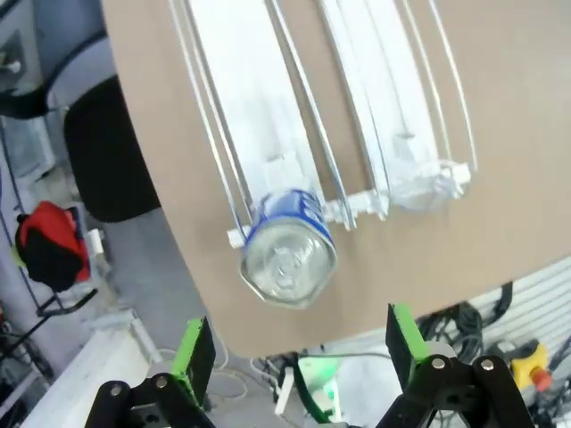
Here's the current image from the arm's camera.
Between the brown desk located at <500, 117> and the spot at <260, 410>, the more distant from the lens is the spot at <260, 410>.
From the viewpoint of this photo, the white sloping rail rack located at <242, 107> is 272 millimeters away.
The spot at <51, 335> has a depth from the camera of 1511 millimeters.
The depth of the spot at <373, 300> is 341 millimeters.
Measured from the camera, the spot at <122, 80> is 268 millimeters away.
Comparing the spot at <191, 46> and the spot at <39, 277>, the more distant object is the spot at <39, 277>.
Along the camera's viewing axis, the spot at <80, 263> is 1122 millimeters out.
